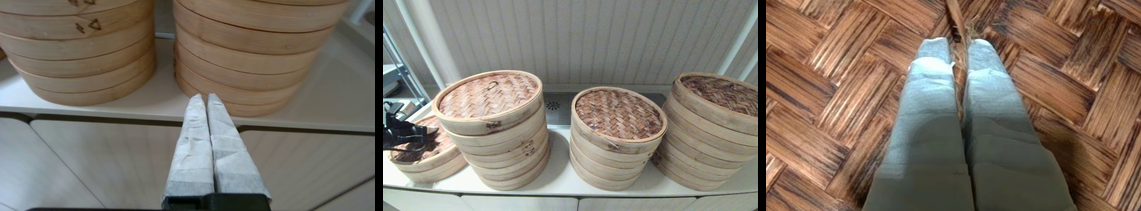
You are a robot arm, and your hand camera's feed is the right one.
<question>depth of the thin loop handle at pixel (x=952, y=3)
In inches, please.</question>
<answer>About 5.4 inches.</answer>
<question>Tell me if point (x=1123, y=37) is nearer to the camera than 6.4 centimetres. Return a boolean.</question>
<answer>False</answer>
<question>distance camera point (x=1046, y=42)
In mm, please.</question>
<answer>About 138 millimetres.</answer>
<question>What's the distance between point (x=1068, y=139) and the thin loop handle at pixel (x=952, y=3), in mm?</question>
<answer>About 53 millimetres.</answer>
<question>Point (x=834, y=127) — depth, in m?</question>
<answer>About 0.126 metres.</answer>
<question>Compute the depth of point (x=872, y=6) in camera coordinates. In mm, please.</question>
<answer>About 136 millimetres.</answer>
